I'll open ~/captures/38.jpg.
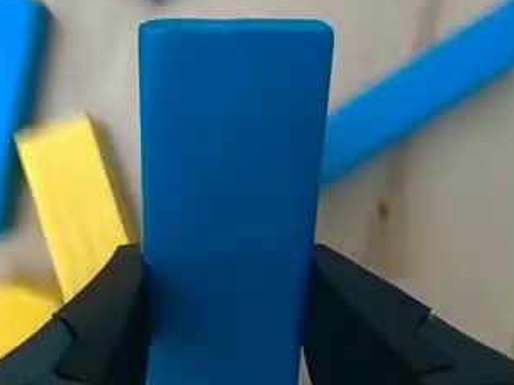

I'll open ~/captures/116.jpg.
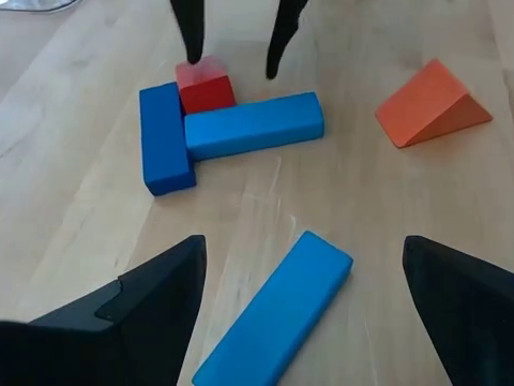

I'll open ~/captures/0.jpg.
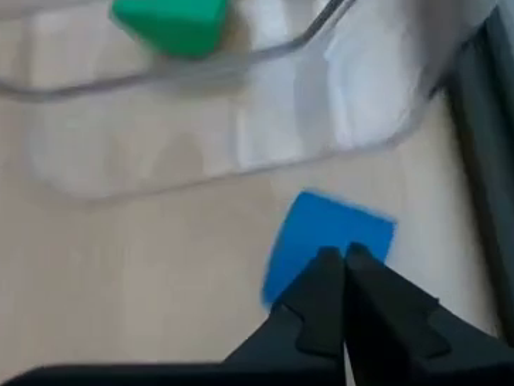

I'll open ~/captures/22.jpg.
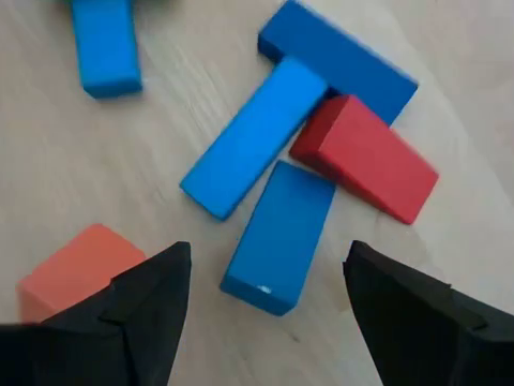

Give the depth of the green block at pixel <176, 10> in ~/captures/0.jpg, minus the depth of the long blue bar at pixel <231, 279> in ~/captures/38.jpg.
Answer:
6.0 centimetres
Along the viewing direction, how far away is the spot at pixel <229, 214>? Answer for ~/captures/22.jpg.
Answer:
Around 14.7 centimetres
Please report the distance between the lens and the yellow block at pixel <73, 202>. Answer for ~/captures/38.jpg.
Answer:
Around 15.5 centimetres
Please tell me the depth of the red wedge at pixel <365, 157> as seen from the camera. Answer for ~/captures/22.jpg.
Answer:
Around 14.6 centimetres
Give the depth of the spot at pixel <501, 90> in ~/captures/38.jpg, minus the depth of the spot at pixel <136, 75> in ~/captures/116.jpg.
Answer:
-7.4 centimetres
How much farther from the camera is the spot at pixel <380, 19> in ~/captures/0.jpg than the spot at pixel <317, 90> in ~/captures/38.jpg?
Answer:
7.7 centimetres
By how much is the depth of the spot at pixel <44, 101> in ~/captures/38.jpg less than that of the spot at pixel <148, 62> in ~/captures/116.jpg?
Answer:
8.5 centimetres
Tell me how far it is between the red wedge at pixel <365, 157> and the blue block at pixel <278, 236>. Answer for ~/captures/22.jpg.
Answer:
Around 4.8 centimetres
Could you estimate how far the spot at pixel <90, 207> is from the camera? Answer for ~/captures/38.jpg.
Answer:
Around 15.6 centimetres
